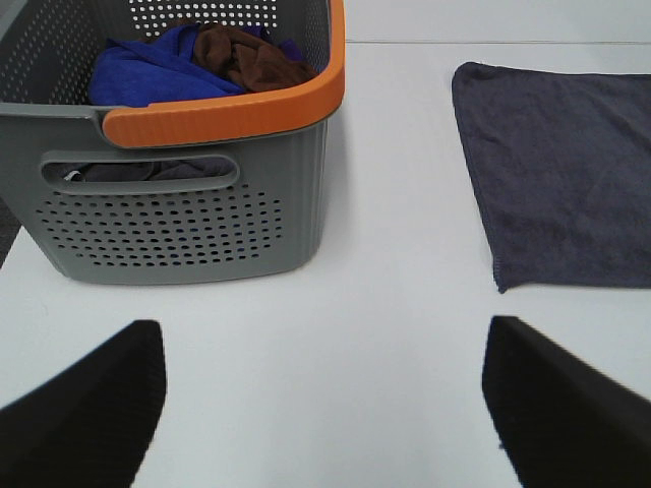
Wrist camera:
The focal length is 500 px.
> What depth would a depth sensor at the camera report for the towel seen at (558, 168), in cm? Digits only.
53.4
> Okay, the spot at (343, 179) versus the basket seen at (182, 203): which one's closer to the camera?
basket seen at (182, 203)
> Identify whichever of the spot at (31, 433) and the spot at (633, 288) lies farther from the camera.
spot at (633, 288)
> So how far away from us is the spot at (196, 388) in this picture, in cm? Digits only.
37.3
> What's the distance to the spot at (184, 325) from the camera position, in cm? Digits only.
40.7
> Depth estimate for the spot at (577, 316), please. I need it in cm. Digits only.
41.9
